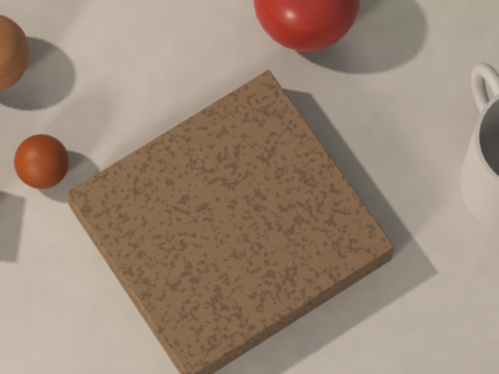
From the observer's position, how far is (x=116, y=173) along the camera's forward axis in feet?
4.871

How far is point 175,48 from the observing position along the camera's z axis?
1552 millimetres

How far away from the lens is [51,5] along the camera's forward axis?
1.562 meters

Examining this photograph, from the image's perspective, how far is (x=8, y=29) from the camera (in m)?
1.501

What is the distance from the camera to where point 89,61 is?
154.8cm

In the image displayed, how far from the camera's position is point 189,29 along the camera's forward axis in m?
1.557

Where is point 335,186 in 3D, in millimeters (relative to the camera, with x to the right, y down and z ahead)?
(61, 0, 1483)

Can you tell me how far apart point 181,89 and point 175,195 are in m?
0.101

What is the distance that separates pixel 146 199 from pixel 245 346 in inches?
4.99

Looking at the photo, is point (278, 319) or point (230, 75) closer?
point (278, 319)

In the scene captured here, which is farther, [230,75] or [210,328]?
[230,75]

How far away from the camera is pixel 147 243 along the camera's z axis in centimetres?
146.8

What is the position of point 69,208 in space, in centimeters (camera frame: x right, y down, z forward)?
(-13.1, 1.6, 151.2)

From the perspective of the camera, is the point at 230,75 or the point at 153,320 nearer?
the point at 153,320

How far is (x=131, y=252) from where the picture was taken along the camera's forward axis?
1.466m

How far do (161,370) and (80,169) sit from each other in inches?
6.39

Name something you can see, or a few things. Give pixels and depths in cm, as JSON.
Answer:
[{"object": "ball", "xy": [41, 161], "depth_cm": 148.2}]

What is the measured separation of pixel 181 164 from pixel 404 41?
0.201m
